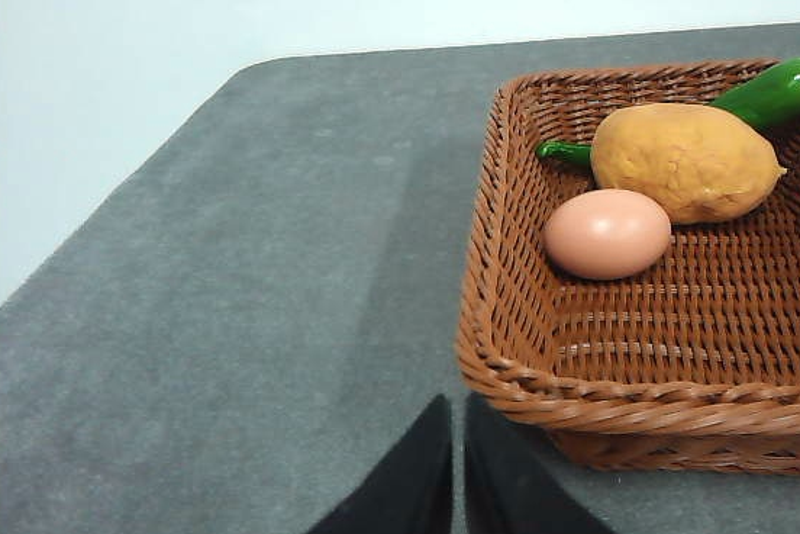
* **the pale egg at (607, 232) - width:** 6.0 centimetres.
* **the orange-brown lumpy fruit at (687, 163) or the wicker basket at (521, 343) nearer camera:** The wicker basket.
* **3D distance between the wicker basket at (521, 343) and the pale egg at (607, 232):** 7.6 centimetres.
